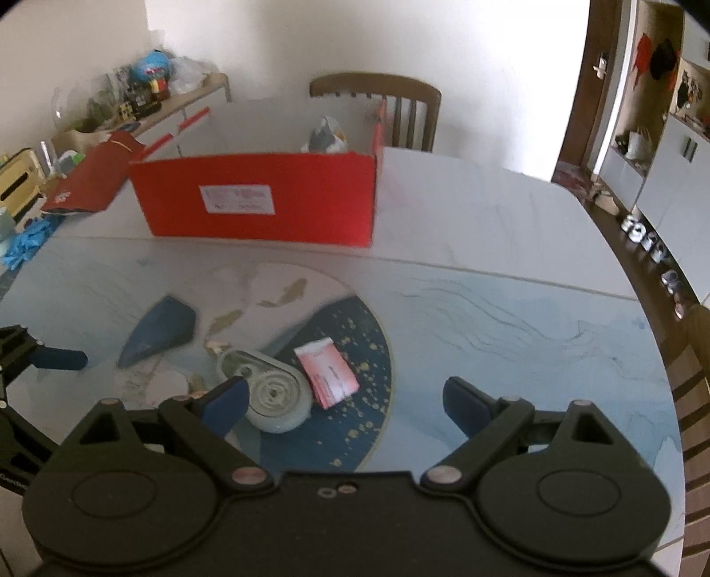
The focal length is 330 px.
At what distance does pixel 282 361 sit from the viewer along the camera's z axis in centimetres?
25.3

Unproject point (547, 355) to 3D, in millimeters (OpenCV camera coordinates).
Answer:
(176, 45, 252)

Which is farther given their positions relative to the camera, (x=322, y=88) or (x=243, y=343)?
(x=322, y=88)

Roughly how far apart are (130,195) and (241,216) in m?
0.300

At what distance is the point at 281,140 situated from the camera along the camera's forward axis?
0.453m

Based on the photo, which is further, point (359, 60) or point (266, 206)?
point (359, 60)

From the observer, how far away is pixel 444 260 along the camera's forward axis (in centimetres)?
32.9

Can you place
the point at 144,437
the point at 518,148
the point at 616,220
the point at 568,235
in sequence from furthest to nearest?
the point at 616,220
the point at 518,148
the point at 568,235
the point at 144,437

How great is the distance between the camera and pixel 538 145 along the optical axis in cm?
98.1

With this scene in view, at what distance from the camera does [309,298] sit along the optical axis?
0.296m

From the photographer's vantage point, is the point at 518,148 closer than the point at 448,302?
No

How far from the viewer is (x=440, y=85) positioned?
2.993 feet

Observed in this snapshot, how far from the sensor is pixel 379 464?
0.200 meters

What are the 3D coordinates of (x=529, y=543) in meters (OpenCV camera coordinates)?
(0.028, 0.037, 0.035)

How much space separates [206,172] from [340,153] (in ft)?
0.441

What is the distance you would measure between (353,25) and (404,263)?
39.02 inches

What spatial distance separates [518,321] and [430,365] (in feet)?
0.333

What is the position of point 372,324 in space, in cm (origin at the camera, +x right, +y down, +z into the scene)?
(2.0, 1.6, 27.7)

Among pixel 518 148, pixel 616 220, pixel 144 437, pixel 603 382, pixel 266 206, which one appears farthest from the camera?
pixel 616 220

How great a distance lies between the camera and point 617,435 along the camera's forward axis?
0.059m

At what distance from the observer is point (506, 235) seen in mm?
361

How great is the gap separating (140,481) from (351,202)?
28.5 cm

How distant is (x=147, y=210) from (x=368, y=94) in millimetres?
926
